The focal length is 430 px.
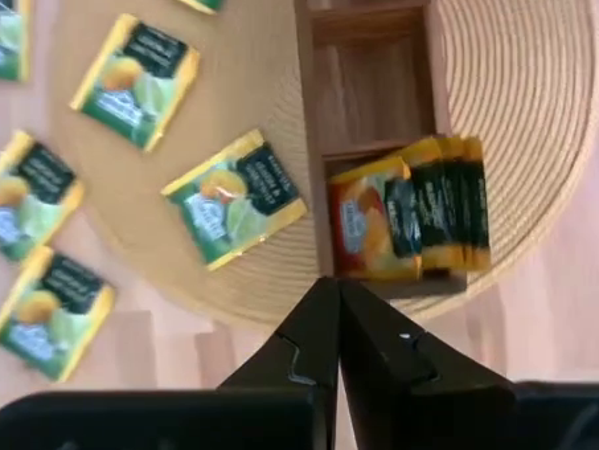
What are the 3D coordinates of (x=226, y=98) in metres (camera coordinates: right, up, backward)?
(-0.049, 0.085, -0.290)

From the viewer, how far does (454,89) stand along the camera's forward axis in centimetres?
28.0

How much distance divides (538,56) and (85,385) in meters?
0.375

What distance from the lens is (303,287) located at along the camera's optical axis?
0.283 meters

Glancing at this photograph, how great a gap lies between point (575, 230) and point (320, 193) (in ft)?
0.560

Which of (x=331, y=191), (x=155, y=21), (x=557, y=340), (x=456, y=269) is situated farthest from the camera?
(x=155, y=21)

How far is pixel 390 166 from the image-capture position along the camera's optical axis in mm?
217

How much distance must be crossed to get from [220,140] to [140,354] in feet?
0.505

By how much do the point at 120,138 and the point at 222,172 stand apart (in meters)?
0.076

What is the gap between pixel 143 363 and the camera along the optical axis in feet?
0.958

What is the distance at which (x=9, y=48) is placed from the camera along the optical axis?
30.1cm

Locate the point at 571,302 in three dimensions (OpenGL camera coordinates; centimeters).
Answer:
(17.5, -5.0, -27.3)

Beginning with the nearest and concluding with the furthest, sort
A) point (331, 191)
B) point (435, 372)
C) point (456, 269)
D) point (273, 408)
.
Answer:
point (273, 408) → point (435, 372) → point (456, 269) → point (331, 191)

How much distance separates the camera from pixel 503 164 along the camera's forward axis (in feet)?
0.907

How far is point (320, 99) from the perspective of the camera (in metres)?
0.280

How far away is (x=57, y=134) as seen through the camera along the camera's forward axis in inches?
11.77

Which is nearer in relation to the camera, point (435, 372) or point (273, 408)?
point (273, 408)

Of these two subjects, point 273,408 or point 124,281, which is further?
point 124,281

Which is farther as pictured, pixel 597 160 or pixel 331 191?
pixel 597 160

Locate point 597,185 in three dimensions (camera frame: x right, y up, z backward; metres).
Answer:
(0.192, 0.025, -0.273)

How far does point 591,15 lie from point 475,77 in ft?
0.278

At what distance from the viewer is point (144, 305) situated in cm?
29.3

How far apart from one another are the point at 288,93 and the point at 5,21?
207 millimetres
